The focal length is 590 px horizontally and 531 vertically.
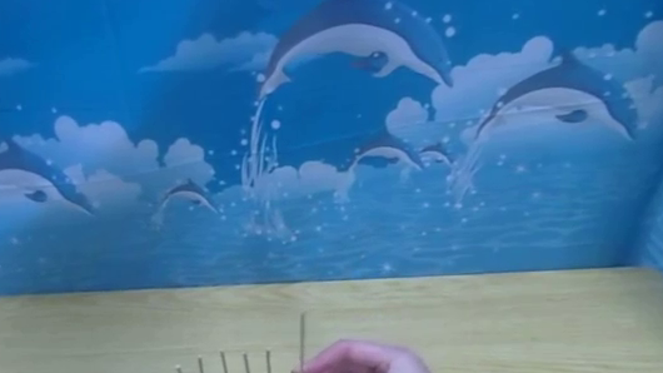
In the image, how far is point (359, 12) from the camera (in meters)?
0.613

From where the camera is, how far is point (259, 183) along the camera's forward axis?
2.241 ft

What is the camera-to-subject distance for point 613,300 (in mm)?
804

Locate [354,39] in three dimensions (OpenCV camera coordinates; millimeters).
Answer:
(20, -161, 627)

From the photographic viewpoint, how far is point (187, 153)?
646 mm

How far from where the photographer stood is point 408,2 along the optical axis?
62.4cm

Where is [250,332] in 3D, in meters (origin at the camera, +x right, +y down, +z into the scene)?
(-0.093, 0.190, 0.695)

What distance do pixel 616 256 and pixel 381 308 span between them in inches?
12.26

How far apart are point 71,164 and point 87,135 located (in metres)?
0.043

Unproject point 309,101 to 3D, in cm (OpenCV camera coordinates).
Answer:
(-2.4, -9.8, 64.2)

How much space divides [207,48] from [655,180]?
552 millimetres

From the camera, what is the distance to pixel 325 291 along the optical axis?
77.2cm

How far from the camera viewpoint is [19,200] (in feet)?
2.078

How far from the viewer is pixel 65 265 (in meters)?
0.697

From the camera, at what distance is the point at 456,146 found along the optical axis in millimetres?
723

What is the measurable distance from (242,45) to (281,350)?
37.6 centimetres
